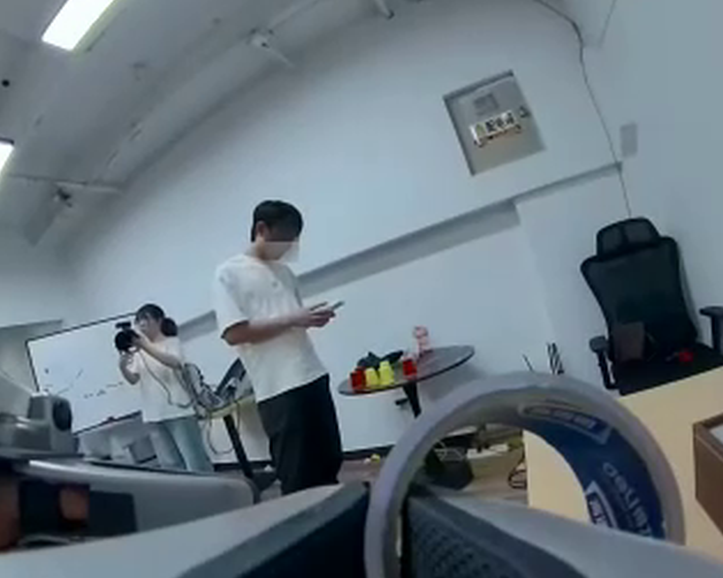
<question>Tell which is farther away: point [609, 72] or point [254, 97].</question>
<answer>point [254, 97]</answer>
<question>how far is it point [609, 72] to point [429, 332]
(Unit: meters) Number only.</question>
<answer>1.84</answer>
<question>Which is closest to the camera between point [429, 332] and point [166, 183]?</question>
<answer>point [429, 332]</answer>
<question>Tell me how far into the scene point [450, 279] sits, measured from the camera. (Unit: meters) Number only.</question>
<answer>2.10</answer>
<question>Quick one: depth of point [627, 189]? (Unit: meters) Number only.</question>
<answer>1.58</answer>
